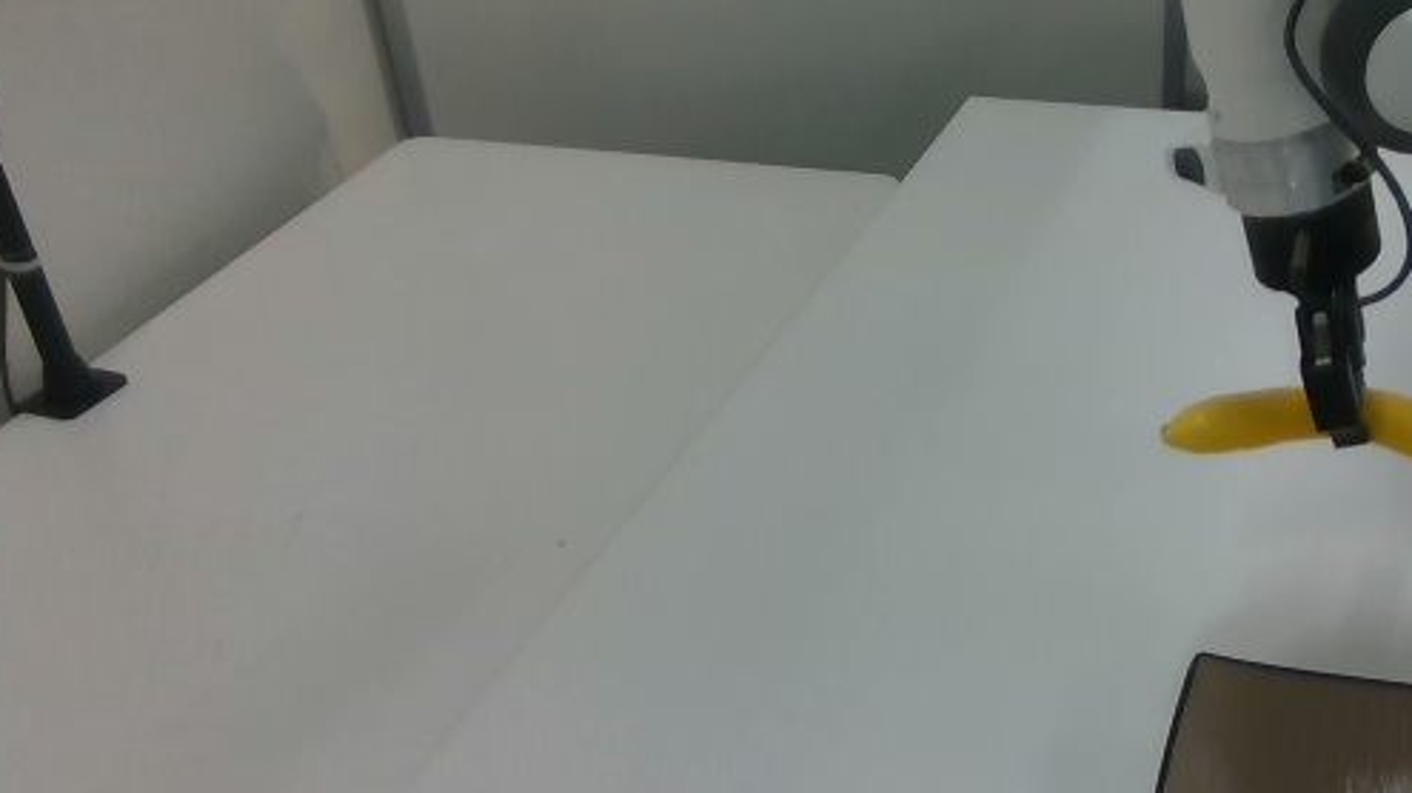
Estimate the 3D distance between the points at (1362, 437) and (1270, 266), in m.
0.139
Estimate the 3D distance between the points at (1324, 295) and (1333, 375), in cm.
4.7
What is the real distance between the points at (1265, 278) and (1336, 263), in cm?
4.4
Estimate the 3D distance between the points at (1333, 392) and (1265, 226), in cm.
10.7
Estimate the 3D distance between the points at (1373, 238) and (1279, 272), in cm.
5.7
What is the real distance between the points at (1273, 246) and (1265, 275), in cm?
2.5
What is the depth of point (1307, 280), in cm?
101.0
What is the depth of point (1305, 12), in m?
0.914
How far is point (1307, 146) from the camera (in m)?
0.954
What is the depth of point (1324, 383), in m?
1.024
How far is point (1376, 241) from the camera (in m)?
1.016
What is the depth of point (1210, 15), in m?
0.927
